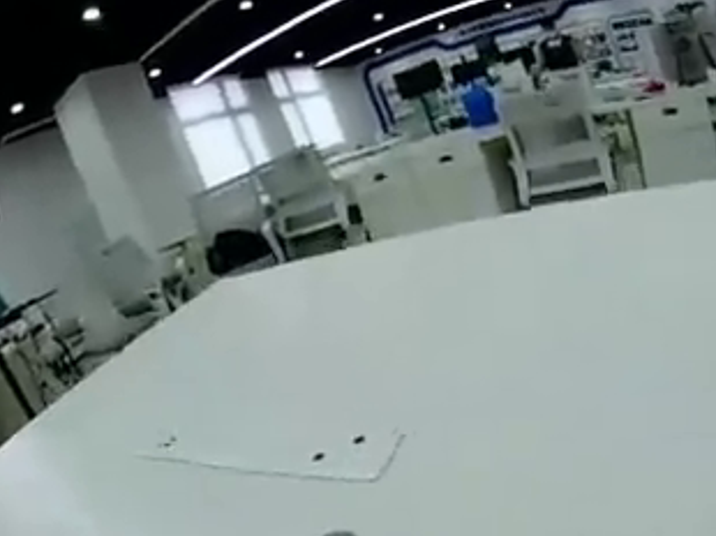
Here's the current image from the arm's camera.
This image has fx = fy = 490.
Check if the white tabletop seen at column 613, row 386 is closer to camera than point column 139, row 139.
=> yes
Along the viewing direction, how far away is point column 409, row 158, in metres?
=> 2.655 metres
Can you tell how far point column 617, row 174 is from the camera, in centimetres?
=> 223.4 centimetres
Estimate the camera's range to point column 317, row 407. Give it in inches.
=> 17.0 inches
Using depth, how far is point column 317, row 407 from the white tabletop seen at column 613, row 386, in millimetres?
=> 256 millimetres
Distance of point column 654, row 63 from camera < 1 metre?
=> no
